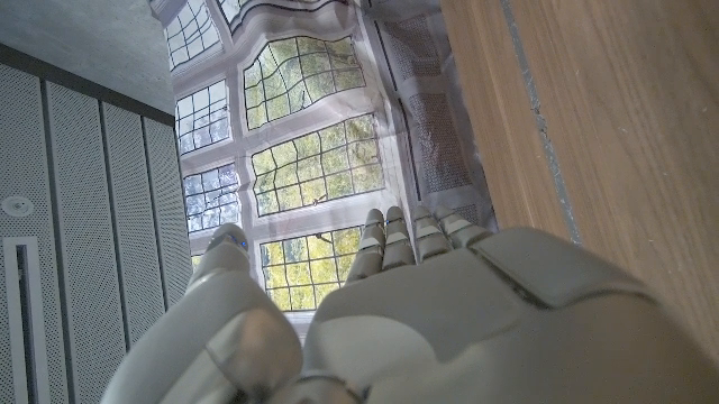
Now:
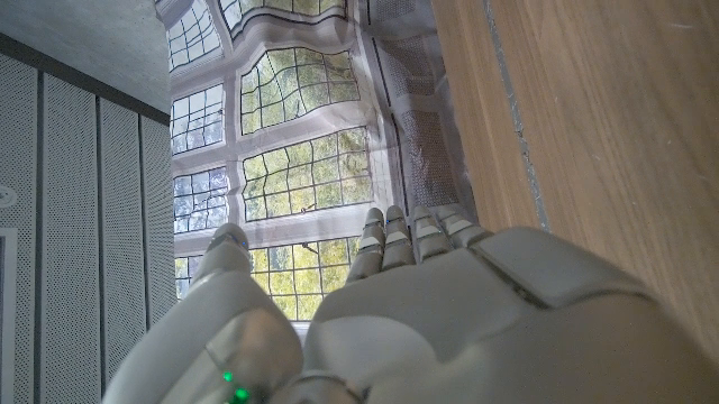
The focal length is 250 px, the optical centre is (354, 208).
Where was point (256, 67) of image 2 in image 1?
[258, 60]
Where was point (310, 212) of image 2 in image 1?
[322, 203]
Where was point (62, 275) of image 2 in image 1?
[83, 279]
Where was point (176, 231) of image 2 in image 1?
[191, 230]
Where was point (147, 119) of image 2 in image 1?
[151, 121]
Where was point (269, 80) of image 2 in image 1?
[271, 72]
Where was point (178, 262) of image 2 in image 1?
[194, 259]
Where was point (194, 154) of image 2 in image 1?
[202, 152]
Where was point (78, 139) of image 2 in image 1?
[85, 145]
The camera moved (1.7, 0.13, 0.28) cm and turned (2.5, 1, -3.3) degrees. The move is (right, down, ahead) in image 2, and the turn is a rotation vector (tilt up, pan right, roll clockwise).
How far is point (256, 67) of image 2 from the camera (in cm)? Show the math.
Match in image 1: (258, 60)
Lens distortion: small, but non-square pixels can throw off triangulation
Estimated depth: about 66.4 cm
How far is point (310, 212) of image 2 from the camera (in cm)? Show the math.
Match in image 1: (322, 203)
Lens distortion: small
Without the rotation = (322, 203) rotated by (-2.5, -1, 3.3) degrees = (318, 212)
Parallax in x = 318 - 310 = 8 px, too small to triangulate
Estimated depth: about 58.1 cm
